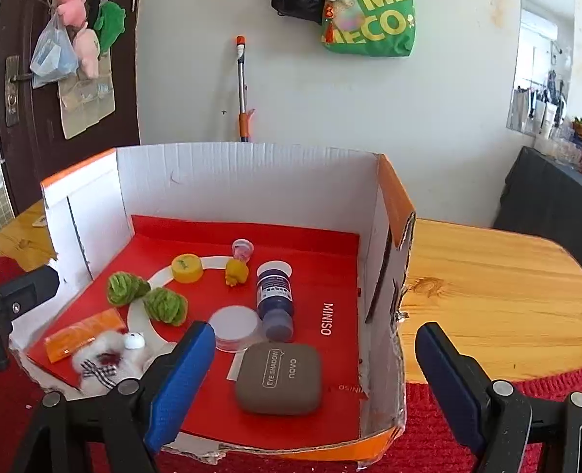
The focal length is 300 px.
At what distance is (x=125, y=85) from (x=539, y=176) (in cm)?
182.7

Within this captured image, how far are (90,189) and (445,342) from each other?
30.7 cm

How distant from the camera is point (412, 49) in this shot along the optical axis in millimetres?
896

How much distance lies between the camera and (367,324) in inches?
8.47

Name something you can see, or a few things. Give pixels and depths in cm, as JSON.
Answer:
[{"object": "grey eyeshadow case", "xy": [280, 380], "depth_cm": 15.0}, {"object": "orange packet", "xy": [83, 332], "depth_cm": 18.0}, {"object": "white round jar", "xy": [236, 324], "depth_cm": 20.2}, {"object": "blue bottle", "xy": [275, 298], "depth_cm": 20.6}, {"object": "white plush", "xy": [105, 361], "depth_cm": 15.5}, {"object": "yellow cap", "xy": [187, 269], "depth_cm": 25.7}]

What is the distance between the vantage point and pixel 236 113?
121.8 cm

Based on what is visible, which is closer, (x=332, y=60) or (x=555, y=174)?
(x=555, y=174)

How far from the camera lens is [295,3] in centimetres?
80.2

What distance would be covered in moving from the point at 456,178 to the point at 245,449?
4.199 feet

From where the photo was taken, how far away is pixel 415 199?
1.207 metres

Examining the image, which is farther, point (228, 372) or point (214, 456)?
point (228, 372)

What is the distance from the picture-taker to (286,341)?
0.193 metres

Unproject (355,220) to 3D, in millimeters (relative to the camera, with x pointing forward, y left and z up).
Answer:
(272, -59, 15)

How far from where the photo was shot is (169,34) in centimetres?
108.3

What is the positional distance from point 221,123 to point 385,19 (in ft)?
2.686

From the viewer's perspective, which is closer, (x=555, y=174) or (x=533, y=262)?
(x=533, y=262)

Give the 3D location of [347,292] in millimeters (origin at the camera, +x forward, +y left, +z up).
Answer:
(246, -48, -47)

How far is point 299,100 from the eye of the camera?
112.4cm
